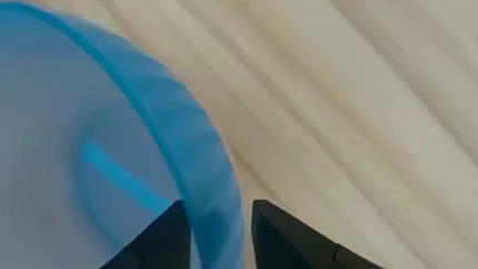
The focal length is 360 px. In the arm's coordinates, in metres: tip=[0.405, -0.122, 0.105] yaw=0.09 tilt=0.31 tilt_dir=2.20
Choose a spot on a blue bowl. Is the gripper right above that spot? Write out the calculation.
Blue bowl: at (66, 138)
Going straight down, the gripper lands at: (228, 210)
Gap right in the picture: about -0.091 m
Gap up in the picture: about 0.017 m
Picture right, in the arm's axes = (cos(yaw), sin(yaw)) = (cos(0.09), sin(0.09)) = (0.996, 0.090)
Picture up, in the arm's axes = (-sin(yaw), cos(yaw)) = (-0.090, 0.996)
Move = gap right * picture right + gap up * picture up = -0.091 * (0.996, 0.090) + 0.017 * (-0.090, 0.996) = (-0.092, 0.009) m
New position = tip + move = (0.405, -0.122) + (-0.092, 0.009) = (0.313, -0.113) m
Length of the move = sqrt((-0.092)^2 + 0.009^2) = 0.092 m
Lined up (within 0.02 m)? 0.092 >= 0.02, so no
